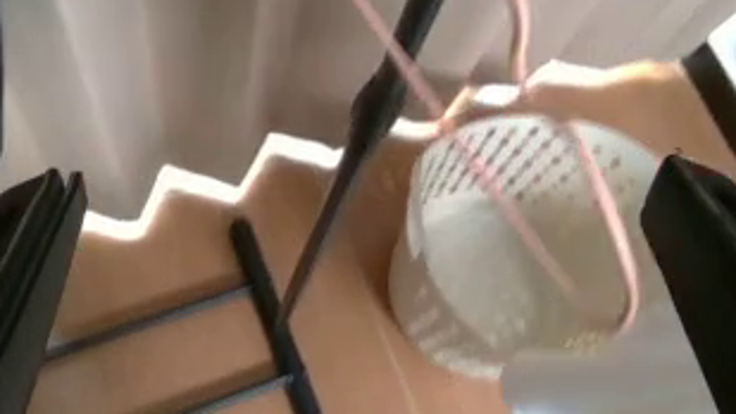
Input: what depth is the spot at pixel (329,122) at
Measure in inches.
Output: 53 inches
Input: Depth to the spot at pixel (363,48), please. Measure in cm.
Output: 113 centimeters
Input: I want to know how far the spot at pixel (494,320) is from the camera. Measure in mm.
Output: 1375 millimeters
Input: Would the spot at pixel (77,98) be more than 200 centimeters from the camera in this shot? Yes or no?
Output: No
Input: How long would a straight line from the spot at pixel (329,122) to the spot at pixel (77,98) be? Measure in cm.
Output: 54 centimeters
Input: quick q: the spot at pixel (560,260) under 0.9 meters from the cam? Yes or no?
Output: No
